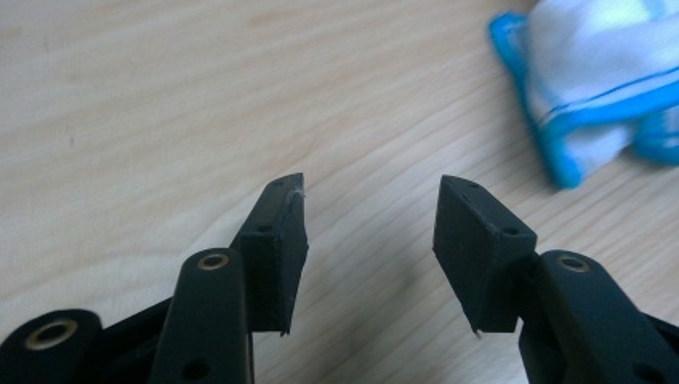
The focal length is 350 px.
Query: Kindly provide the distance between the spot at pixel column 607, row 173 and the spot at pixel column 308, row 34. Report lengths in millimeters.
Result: 148 millimeters
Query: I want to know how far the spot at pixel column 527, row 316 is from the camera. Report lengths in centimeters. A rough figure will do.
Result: 7 centimeters
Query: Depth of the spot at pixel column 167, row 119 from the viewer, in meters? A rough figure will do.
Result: 0.15 meters
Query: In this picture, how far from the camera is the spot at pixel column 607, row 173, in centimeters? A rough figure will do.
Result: 14 centimeters
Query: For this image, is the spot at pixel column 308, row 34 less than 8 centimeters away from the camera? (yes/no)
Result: no
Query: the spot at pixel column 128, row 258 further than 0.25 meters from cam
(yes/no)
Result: no
